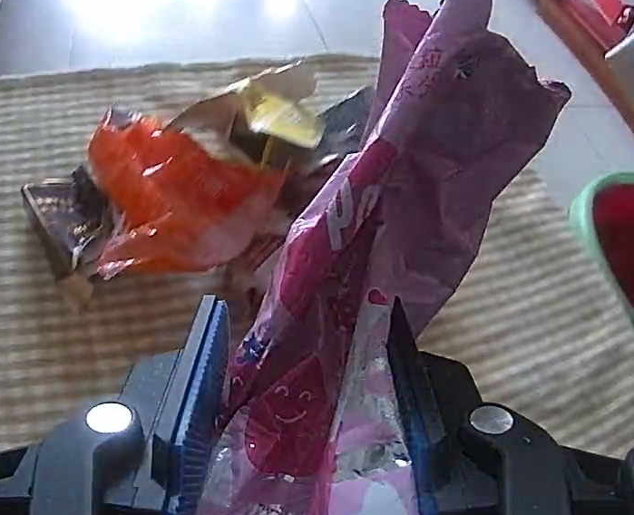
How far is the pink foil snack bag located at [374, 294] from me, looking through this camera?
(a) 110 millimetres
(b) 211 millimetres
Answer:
a
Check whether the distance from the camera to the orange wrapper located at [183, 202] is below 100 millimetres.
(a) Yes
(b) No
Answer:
b
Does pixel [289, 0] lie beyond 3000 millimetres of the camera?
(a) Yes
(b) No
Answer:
b
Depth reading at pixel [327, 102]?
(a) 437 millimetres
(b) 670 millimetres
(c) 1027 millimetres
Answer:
a
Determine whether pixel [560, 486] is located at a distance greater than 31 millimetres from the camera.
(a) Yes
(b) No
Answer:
a
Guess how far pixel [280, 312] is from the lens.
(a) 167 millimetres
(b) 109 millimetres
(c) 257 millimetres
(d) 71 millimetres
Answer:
b
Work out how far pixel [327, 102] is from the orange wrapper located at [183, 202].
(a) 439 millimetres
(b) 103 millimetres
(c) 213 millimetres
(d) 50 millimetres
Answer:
c
